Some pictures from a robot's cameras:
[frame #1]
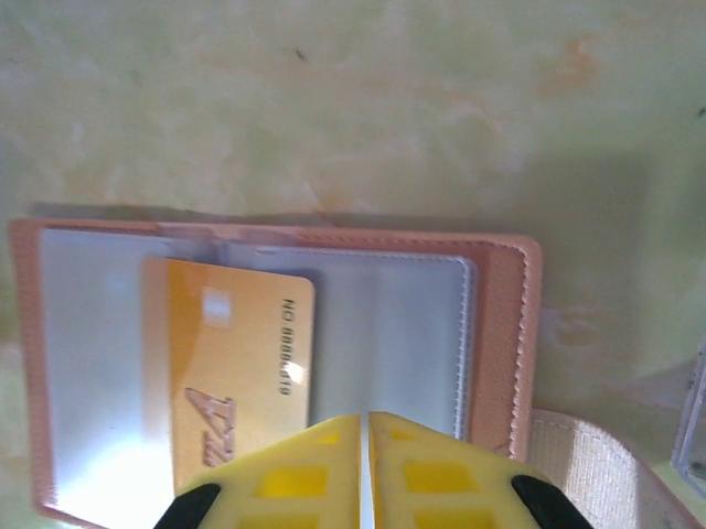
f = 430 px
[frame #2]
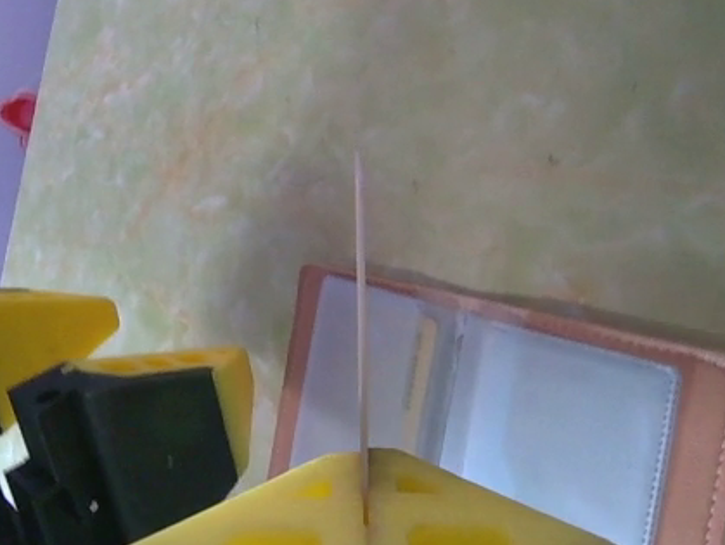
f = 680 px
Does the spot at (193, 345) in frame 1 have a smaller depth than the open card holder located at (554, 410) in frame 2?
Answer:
Yep
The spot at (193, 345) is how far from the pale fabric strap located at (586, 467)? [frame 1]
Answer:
107 millimeters
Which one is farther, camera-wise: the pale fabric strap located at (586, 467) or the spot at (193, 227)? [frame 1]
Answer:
The spot at (193, 227)
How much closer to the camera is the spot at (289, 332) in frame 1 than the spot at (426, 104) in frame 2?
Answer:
121 millimeters
